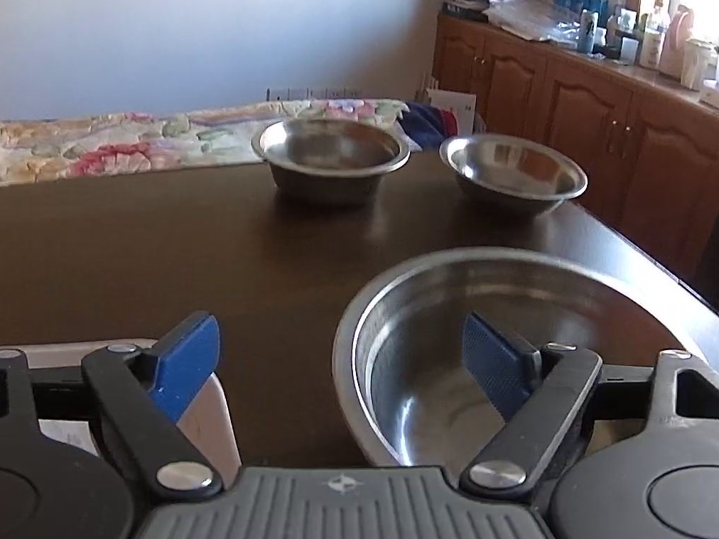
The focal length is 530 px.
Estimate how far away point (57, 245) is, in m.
0.342
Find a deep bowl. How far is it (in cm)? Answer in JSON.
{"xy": [503, 172], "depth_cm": 48.1}
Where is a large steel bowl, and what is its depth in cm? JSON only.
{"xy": [333, 172], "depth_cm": 39.7}
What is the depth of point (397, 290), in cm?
24.9
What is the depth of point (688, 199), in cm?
116.2
